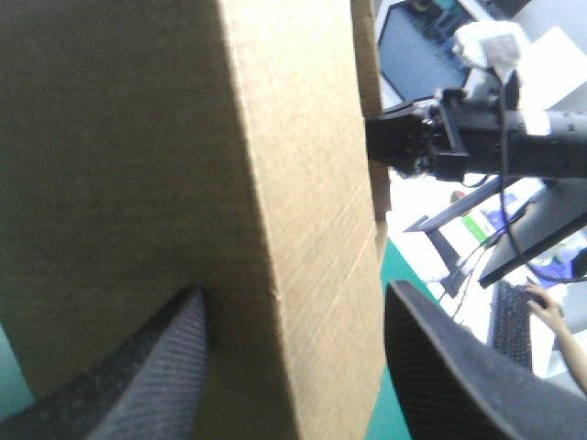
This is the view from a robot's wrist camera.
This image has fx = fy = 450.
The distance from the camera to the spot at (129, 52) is 10.4 cm.
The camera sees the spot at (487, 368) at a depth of 7.7 cm.
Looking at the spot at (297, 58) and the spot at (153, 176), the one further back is the spot at (297, 58).
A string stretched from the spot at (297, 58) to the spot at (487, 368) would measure 10.0 cm.
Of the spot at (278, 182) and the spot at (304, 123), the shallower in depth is the spot at (278, 182).
